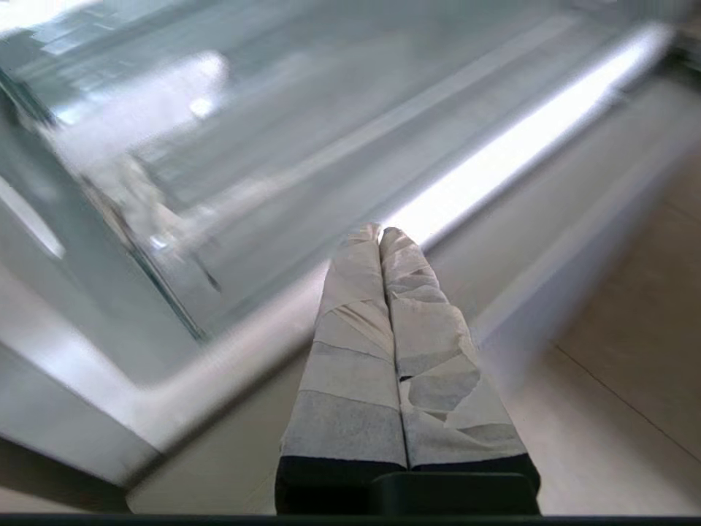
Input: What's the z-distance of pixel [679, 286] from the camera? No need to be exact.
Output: roughly 128 cm
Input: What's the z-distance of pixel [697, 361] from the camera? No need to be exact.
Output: roughly 116 cm
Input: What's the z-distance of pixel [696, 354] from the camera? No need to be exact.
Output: roughly 117 cm
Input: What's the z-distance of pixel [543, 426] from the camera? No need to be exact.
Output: roughly 109 cm
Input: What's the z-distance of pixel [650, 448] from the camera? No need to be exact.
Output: roughly 105 cm
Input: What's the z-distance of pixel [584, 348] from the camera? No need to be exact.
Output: roughly 119 cm
